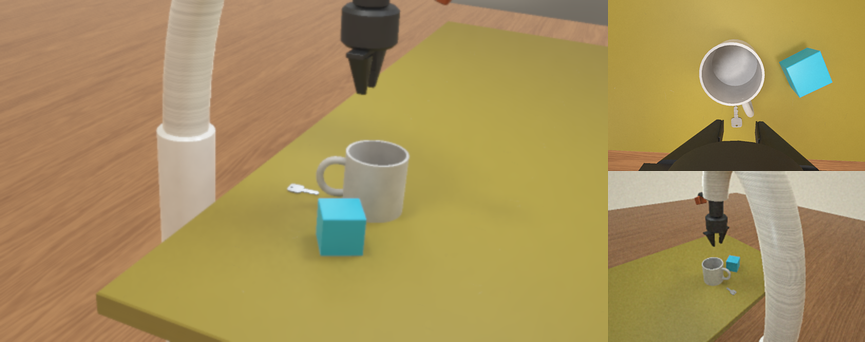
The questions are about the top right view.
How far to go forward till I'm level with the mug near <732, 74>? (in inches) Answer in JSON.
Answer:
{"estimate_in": 6.4}
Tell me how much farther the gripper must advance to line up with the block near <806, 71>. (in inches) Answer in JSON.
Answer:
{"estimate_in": 4.6}
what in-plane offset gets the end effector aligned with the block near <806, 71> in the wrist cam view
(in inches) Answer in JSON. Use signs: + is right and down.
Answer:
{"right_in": 3.6, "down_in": -0.5}
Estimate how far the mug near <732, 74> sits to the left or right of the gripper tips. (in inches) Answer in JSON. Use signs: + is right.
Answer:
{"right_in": -0.6}
